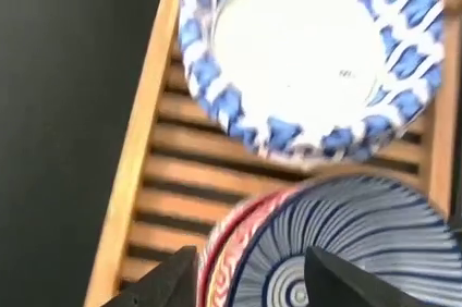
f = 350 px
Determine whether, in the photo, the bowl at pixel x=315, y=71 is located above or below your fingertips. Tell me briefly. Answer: The bowl at pixel x=315, y=71 appears above the fingertips in the photo.
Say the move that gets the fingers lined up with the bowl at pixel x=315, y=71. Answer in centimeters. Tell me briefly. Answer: The offset is 6.3 cm right and 5.6 cm up.
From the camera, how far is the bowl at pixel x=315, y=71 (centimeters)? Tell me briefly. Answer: Approximately 27.0 cm.
